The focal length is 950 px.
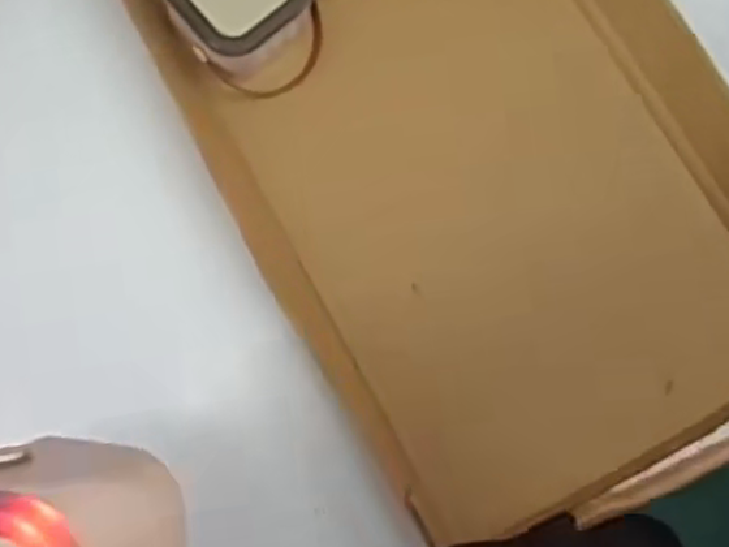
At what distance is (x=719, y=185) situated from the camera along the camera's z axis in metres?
0.682

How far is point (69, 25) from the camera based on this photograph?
0.672m

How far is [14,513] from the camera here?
31.3cm

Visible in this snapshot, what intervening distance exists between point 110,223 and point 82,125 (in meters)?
0.075

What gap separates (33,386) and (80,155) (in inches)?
6.59

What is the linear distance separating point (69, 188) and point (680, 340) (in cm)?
44.0

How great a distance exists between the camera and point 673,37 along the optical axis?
2.211 ft

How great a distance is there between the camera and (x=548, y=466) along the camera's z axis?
670 millimetres

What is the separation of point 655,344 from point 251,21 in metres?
0.351

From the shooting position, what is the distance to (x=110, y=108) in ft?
2.214

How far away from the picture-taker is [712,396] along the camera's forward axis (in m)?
0.676

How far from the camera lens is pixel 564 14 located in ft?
2.279

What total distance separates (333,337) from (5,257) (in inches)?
9.47

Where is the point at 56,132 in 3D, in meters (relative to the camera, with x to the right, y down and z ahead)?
(-0.226, -0.103, 0.671)

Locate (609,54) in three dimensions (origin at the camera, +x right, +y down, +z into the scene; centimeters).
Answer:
(17.5, -15.9, 69.4)

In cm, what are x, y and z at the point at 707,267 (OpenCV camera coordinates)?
(23.1, -0.6, 68.1)

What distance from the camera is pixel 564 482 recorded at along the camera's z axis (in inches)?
26.24
